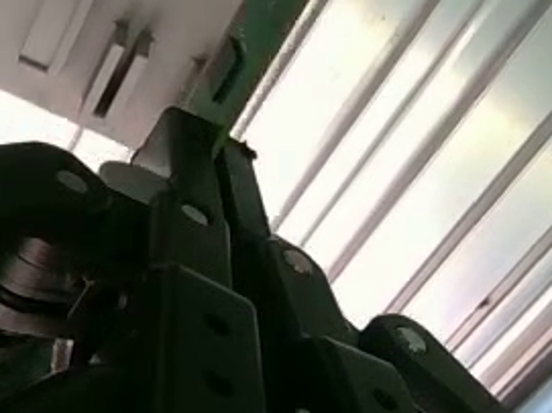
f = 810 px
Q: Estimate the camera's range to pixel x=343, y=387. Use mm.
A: 98 mm
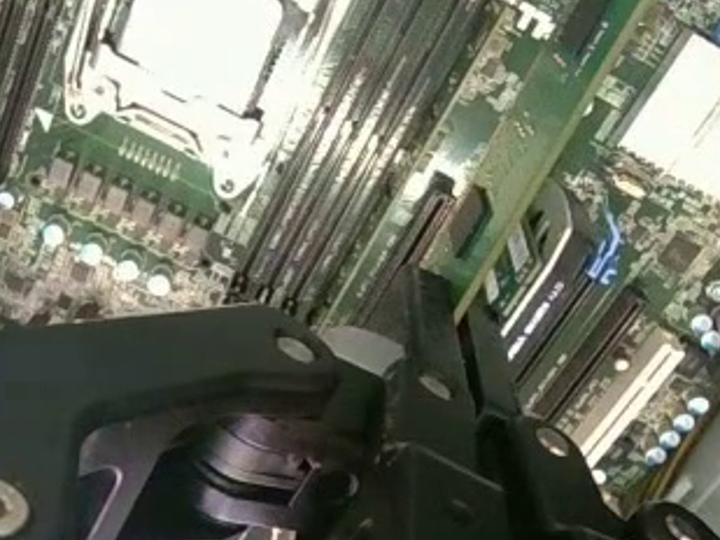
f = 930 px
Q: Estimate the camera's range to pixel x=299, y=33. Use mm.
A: 306 mm
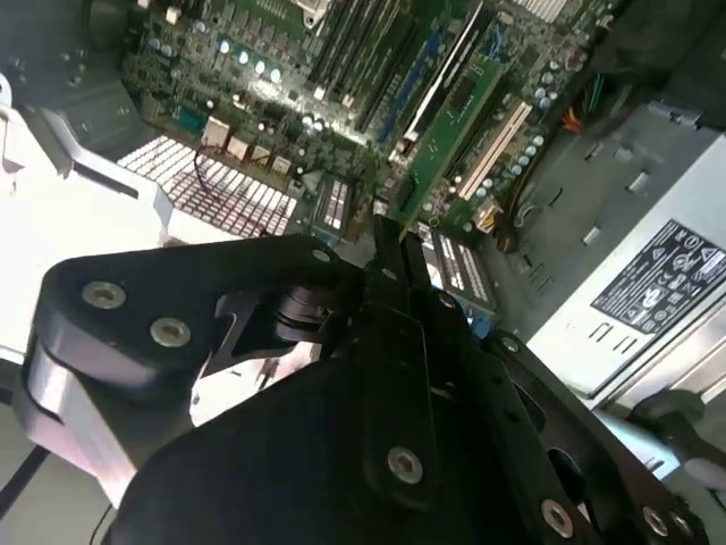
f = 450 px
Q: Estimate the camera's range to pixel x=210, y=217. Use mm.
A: 277 mm
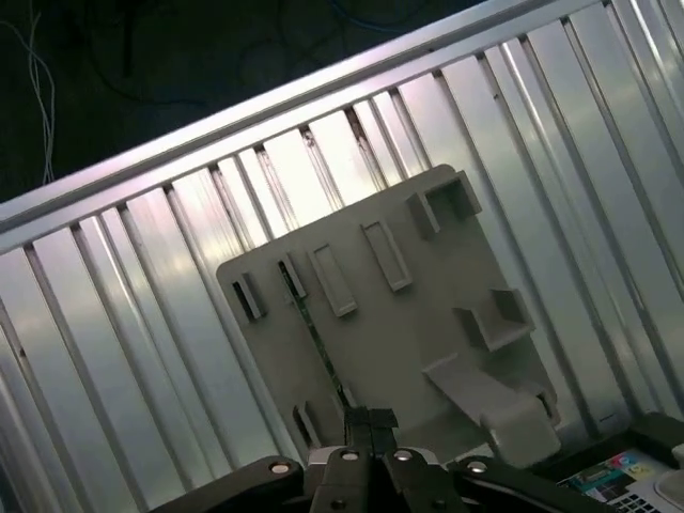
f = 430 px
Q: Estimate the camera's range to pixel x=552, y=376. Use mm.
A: 344 mm
